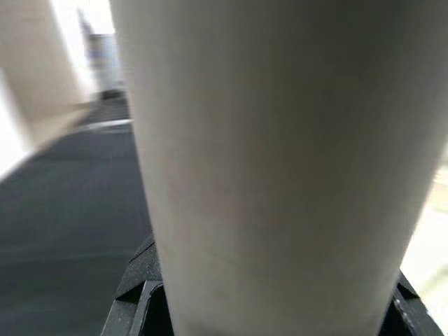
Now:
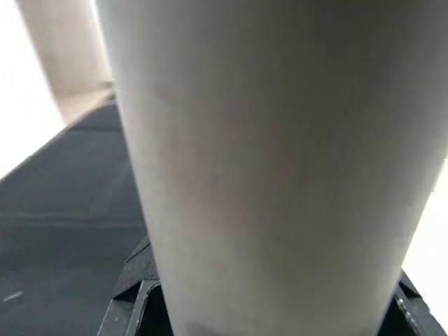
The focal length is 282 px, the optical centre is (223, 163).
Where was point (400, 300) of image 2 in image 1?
on the gripper
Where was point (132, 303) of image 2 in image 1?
on the gripper
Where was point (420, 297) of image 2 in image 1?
on the gripper
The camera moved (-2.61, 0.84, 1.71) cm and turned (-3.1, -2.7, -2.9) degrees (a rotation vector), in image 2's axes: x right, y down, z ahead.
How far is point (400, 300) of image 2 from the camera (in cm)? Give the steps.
In image 1: it moves with the camera, so can't triangulate
Depth ≈ 6.2 cm
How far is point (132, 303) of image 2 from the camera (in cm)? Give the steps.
In image 1: it moves with the camera, so can't triangulate
Depth ≈ 6.3 cm
